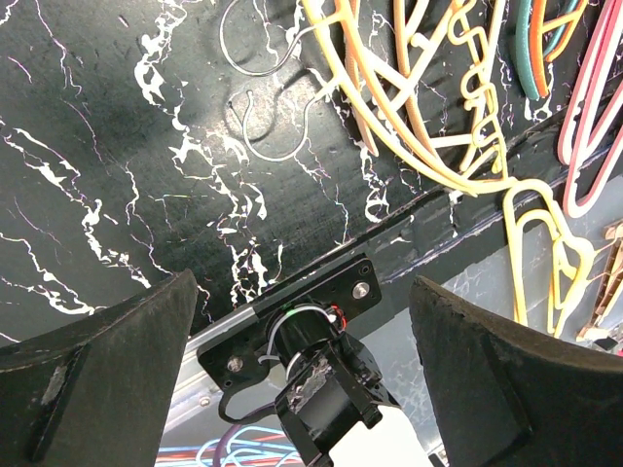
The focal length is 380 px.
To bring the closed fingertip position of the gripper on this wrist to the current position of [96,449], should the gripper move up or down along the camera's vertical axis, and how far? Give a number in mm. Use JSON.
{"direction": "down", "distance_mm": 28}

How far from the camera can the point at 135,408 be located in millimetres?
100

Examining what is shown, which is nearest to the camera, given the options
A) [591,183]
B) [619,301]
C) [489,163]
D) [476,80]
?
[476,80]

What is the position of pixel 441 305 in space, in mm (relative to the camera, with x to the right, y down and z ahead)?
(41, 20, 113)

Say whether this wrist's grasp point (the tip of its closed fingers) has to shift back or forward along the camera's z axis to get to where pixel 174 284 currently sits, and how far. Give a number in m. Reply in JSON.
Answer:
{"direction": "back", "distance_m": 0.020}

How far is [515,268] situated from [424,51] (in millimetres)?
327

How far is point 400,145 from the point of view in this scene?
1.046ft

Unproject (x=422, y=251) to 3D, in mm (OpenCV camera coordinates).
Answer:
(134, 18, 433)

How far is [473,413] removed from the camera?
0.091 m

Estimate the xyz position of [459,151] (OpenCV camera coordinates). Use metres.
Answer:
(0.158, -0.086, 0.385)

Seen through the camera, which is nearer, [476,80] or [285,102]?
[285,102]

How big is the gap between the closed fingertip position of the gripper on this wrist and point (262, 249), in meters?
0.200

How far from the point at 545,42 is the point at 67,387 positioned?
0.461 m

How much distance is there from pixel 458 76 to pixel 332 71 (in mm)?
148

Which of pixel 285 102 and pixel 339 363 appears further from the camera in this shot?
pixel 285 102

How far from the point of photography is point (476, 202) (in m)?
0.434

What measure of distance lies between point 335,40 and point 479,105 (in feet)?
0.556

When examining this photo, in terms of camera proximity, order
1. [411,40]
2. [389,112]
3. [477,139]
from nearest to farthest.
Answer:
[389,112] < [411,40] < [477,139]

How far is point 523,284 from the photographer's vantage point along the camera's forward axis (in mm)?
544

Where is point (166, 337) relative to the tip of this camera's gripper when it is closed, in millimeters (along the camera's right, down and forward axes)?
(-42, 13, -28)

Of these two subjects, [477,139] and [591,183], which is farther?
[591,183]

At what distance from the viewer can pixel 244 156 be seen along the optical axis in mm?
302

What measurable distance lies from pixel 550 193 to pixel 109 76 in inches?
18.66

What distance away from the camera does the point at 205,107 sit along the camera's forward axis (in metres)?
0.275

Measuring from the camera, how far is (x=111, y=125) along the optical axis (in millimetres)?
256

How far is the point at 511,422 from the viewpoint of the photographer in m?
0.074

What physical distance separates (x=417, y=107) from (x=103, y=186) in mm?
264
